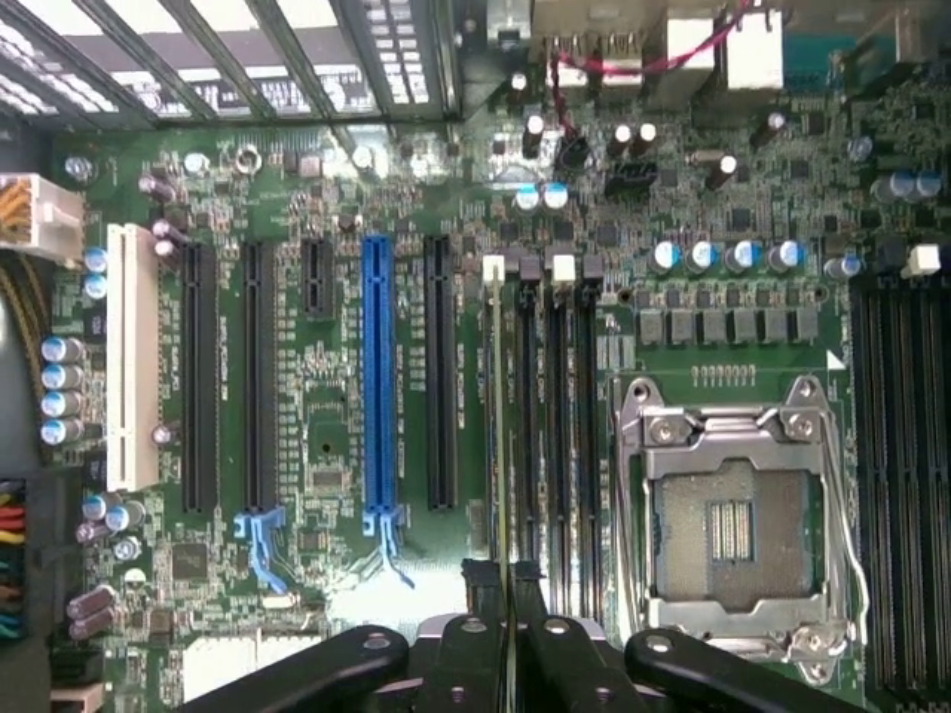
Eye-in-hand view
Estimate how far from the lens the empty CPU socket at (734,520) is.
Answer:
I'd estimate 0.193 metres.
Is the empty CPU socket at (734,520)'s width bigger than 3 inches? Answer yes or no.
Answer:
No.
